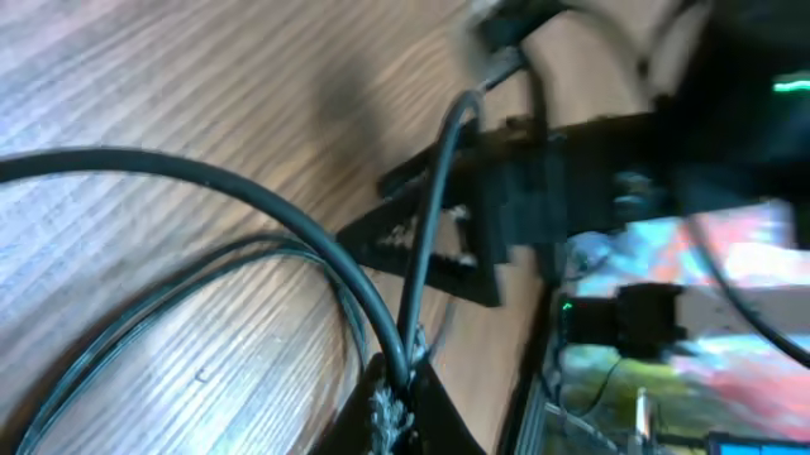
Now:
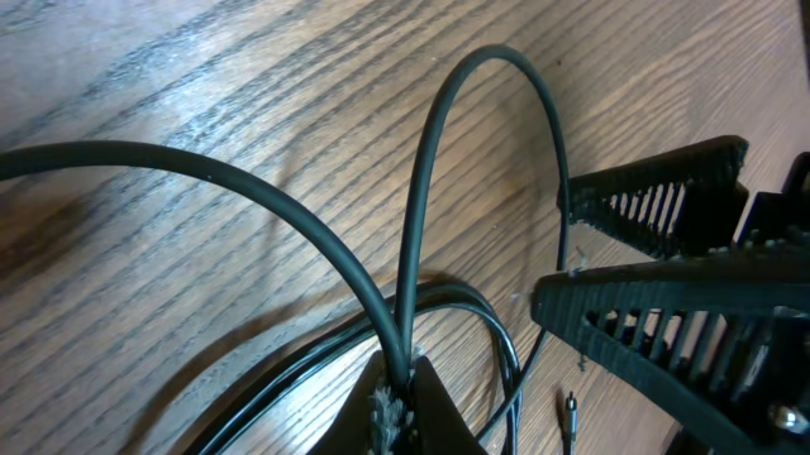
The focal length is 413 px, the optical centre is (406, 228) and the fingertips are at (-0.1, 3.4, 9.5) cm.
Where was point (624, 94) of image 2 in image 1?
[398, 68]
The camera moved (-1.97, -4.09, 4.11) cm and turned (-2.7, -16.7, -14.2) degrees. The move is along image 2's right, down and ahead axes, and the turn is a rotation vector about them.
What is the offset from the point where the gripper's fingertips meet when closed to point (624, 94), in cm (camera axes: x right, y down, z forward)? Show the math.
Match in image 1: (398, 68)
Lens distortion: small
With the camera's turn undone = (398, 68) rotated by (2.7, 16.7, 14.2) degrees = (567, 55)
Disparity in x = 567 - 624 = -57 px
Pixels from centre = 567 - 406 = 161 px
Depth = (focal length · move right - pixels from centre · move ahead) / disparity = (413 · (-1.97) - 161 · 4.11) / (-57) = (-813.61 - 661.71) / (-57) = -1475.32 / (-57) = 25.9 cm
Right of the camera ≈ 13.8 cm
Down from the camera ≈ -8.6 cm
From the fingertips = (right, down, depth) - fingertips = (13.8, -8.6, 25.9) - (-0.1, 3.4, 9.5) = (13.9, -12.0, 16.4) cm
Between the fingers? no
